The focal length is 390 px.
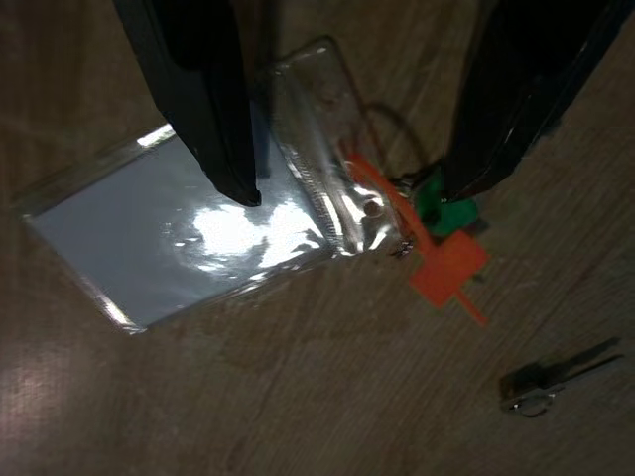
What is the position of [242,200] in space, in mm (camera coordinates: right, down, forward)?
(-19, -12, 102)

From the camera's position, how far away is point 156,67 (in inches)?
2.55

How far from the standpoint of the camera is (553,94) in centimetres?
6.9

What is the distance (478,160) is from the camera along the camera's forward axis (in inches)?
3.47

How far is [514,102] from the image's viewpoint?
0.238 feet

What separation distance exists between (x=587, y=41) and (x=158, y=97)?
73 millimetres

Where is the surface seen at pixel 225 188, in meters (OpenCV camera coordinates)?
(-0.022, -0.014, 0.095)

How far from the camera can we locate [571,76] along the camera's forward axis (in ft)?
0.216

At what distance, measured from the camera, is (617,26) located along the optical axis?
0.061 metres

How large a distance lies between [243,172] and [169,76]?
3.0 cm

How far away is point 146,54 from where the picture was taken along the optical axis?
63 millimetres

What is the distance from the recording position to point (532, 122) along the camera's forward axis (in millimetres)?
74

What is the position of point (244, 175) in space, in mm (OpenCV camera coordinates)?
(-17, -17, 93)

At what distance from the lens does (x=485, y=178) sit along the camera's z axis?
9.0 centimetres
